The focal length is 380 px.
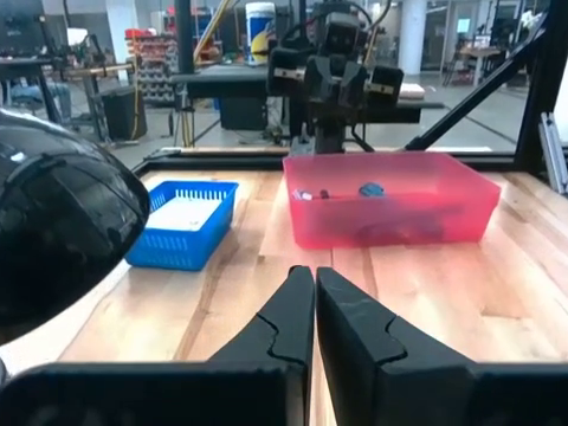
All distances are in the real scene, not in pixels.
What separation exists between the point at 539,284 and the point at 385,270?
0.154 meters

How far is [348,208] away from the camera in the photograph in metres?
0.437

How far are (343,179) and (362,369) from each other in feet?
1.731

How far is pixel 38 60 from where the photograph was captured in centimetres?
317.0

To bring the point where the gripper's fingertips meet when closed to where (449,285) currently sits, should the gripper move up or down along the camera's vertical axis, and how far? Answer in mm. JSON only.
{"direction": "down", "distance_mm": 55}

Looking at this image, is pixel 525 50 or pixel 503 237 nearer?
pixel 503 237

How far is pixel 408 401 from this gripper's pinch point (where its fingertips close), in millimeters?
62

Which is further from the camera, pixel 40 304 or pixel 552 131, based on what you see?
pixel 552 131

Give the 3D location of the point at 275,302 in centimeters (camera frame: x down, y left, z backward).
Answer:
(1.9, 0.2, -8.1)

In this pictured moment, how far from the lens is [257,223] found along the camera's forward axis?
51.7 cm

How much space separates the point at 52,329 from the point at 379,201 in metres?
0.349

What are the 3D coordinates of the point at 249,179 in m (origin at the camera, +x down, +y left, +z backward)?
(-0.057, 0.060, -0.653)

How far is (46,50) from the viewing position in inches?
127.85

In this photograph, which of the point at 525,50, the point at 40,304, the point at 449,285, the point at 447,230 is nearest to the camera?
the point at 40,304

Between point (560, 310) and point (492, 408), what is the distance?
1.344 ft

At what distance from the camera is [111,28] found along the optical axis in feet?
12.453

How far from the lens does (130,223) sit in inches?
7.51

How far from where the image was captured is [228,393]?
3.5 centimetres

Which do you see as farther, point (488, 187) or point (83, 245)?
point (488, 187)

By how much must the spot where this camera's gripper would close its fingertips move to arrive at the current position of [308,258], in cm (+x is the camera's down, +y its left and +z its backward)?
(3.3, -1.9, -33.6)

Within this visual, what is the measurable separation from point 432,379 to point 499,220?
0.550 m

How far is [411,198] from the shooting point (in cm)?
43.3

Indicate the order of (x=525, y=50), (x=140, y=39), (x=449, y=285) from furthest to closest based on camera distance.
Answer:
1. (x=140, y=39)
2. (x=525, y=50)
3. (x=449, y=285)

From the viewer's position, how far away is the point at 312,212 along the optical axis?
0.440 meters

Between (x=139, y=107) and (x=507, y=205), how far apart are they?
350.8 cm

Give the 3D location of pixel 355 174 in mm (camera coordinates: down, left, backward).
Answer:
(-58, -107, -580)

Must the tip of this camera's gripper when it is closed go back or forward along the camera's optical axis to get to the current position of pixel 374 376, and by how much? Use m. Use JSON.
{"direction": "back", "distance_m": 0.050}
